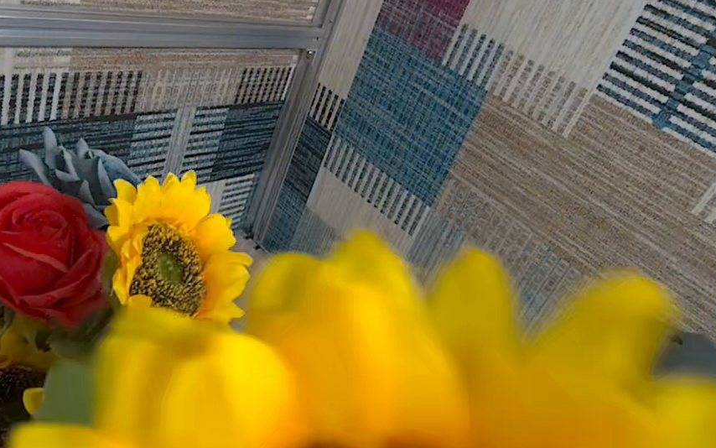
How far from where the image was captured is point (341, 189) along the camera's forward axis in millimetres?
1005

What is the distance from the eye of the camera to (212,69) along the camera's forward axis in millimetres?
814

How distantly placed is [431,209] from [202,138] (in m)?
0.381

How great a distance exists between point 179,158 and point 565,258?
587 mm

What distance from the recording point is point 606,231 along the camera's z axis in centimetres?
75.7

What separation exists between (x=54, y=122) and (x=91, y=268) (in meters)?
0.469

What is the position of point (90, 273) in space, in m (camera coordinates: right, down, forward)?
(-0.140, 0.024, 0.281)

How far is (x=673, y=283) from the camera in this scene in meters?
0.724

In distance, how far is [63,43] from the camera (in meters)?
0.572

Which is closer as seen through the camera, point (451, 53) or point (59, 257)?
point (59, 257)

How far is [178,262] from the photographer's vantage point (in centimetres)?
28.6

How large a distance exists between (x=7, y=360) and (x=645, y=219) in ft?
2.277

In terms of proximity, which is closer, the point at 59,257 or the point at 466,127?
the point at 59,257

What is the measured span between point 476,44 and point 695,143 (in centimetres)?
29.2

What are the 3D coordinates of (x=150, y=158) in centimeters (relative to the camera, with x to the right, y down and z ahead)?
(-31.6, -9.4, 82.0)

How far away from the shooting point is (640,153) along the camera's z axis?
709 mm

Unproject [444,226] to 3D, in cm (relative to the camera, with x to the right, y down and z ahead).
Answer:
(13.0, 0.1, 89.9)

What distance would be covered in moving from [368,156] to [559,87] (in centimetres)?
32.5

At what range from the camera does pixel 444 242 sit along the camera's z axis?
906 mm

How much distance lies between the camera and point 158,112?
78.0 cm
